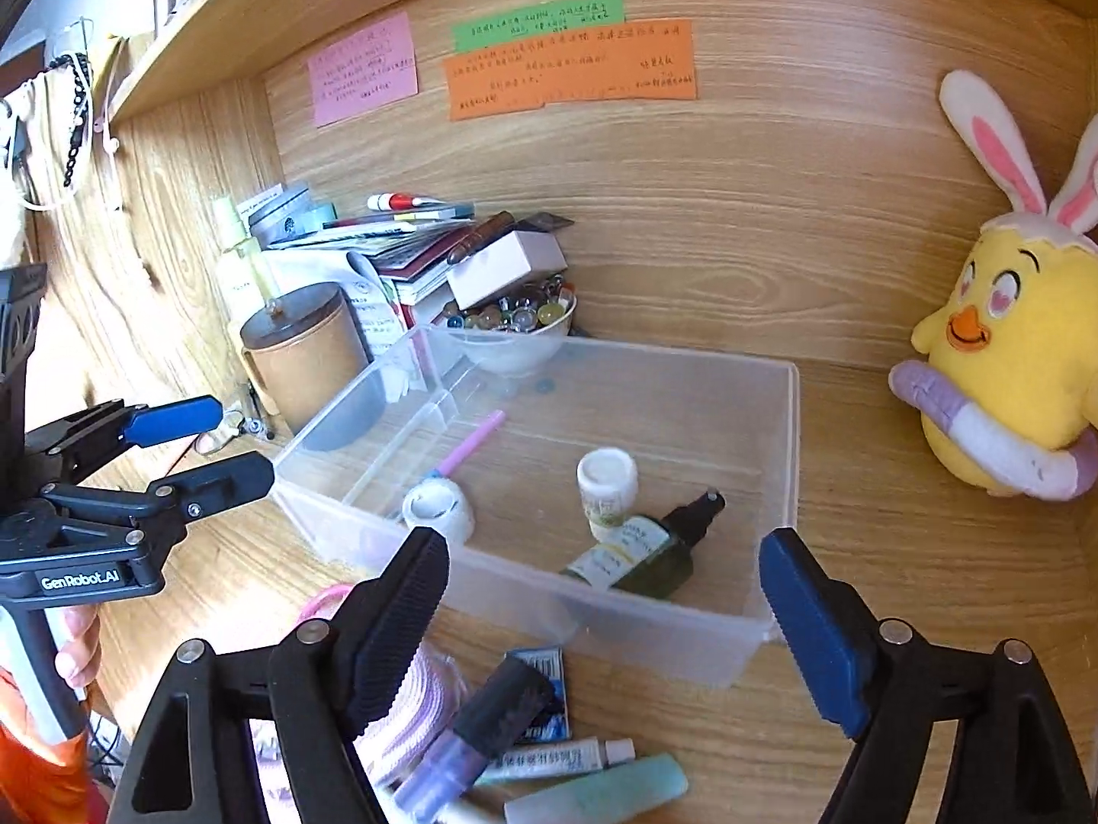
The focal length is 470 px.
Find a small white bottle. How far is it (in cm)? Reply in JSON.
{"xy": [607, 487], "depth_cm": 22.1}
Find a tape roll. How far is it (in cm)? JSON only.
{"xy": [435, 508], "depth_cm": 25.5}
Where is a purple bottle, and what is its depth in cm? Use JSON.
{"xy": [465, 738], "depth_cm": 14.4}
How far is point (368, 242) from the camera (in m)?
0.301
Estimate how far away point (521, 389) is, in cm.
32.9
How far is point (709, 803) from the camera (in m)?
0.141
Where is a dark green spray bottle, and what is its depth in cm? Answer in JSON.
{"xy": [648, 552], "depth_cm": 19.9}
